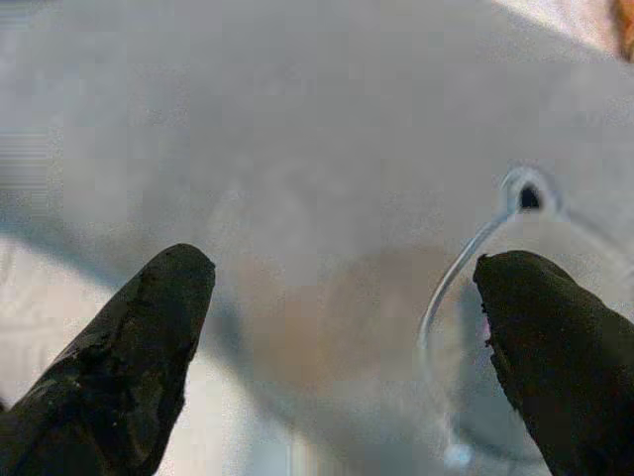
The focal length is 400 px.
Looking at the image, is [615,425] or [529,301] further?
[529,301]

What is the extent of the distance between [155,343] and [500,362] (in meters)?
0.07

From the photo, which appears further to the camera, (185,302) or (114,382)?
(185,302)

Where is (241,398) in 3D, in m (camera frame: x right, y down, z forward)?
(-0.036, 0.079, 0.197)

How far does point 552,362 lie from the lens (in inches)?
2.82

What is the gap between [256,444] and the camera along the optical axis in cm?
19.5

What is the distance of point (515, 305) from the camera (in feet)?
0.28

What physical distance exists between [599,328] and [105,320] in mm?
82

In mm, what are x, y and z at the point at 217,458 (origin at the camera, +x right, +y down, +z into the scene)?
(-47, 107, 196)

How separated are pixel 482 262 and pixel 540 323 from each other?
1.14 inches

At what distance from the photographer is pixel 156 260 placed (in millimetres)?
88

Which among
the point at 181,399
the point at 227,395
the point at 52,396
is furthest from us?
the point at 227,395

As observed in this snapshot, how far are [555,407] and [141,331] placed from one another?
0.234ft

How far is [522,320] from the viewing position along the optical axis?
8.1cm

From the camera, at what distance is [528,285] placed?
8.3cm

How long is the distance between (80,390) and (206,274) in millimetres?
44

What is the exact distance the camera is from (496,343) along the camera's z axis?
8.8cm

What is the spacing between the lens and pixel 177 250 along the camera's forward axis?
0.09m

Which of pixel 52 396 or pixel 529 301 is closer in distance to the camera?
pixel 52 396

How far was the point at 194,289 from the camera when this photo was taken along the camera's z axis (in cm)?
8.8

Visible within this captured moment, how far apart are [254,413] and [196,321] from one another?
0.13 metres

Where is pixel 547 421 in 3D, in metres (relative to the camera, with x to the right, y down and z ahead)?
(0.041, 0.032, 0.071)

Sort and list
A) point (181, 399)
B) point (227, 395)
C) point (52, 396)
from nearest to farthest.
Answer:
point (52, 396) → point (181, 399) → point (227, 395)
